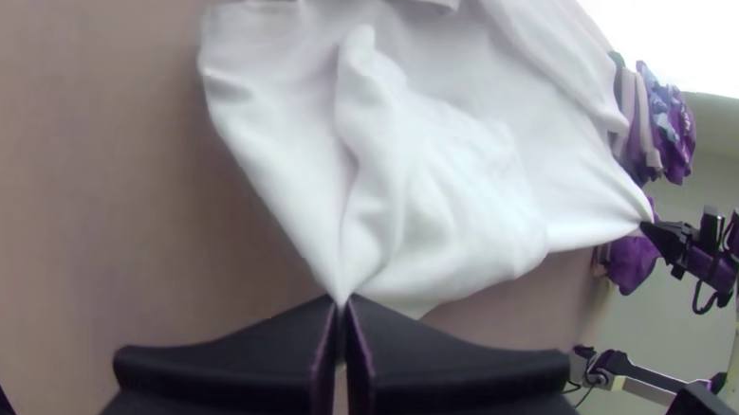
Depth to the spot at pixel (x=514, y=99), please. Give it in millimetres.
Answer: 292 mm.
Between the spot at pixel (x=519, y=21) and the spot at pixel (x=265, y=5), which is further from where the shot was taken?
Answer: The spot at pixel (x=519, y=21).
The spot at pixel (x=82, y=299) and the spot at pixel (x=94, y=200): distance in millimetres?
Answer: 63 mm.
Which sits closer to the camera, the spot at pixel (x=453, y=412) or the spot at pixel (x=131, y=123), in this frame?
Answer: The spot at pixel (x=453, y=412).
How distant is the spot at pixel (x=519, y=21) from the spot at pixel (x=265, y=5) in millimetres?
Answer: 250 mm.
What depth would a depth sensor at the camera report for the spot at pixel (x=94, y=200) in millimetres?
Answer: 134 mm.
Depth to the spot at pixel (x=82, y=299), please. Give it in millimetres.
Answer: 133 mm.
